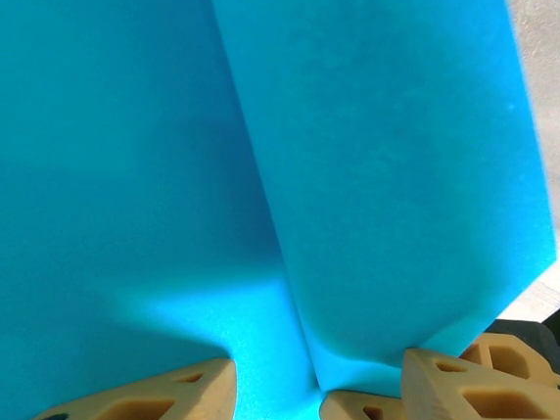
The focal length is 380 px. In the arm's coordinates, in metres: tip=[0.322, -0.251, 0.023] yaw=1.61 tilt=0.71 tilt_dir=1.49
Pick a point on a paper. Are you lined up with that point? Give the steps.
Paper: pixel (392, 171)
Spot straight below the gripper: (282, 337)
Offset right in the image ≈ 0.019 m
Offset up in the image ≈ 0.047 m
Image right, in the arm's axes = (cos(yaw), sin(yaw)) = (cos(1.61), sin(1.61)) = (-0.039, 0.999)
Image up, in the arm's axes = (-sin(yaw), cos(yaw)) = (-0.999, -0.039)
Move = offset right × image right + offset up × image up = 0.019 × (-0.039, 0.999) + 0.047 × (-0.999, -0.039) = (-0.048, 0.017) m
Target = tip + move = (0.322, -0.251) + (-0.048, 0.017) = (0.274, -0.234) m
Distance to move = √((-0.048)² + 0.017²) = 0.051 m
Lined up (within 0.02 m)? 0.051 ≥ 0.02, so no
